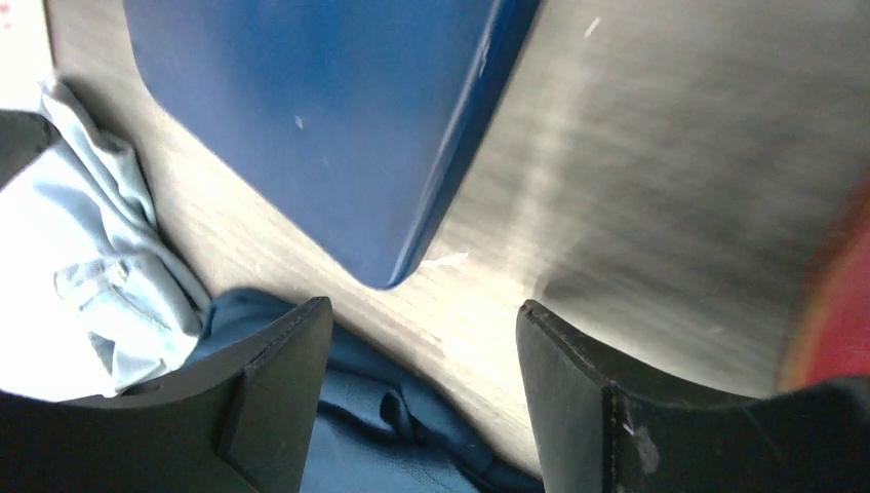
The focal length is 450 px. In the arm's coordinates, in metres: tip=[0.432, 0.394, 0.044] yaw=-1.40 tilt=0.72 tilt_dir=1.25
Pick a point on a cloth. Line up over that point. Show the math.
Cloth: at (394, 442)
Where the gripper would land: (463, 270)
Gap right in the image ≈ -0.021 m
Gap up in the image ≈ -0.100 m
Image right, in the arm's axes = (cos(yaw), sin(yaw)) = (cos(-1.40), sin(-1.40)) = (0.170, -0.985)
Image up, in the arm's axes = (-sin(yaw), cos(yaw)) = (0.985, 0.170)
Move = gap right × image right + gap up × image up = -0.021 × (0.170, -0.985) + (-0.100) × (0.985, 0.170) = (-0.102, 0.004) m
Goal = tip + move = (0.432, 0.394) + (-0.102, 0.004) = (0.330, 0.398) m
Distance to move = √((-0.102)² + 0.004²) = 0.102 m
Already lined up (within 0.02 m)? 0.102 ≥ 0.02, so no
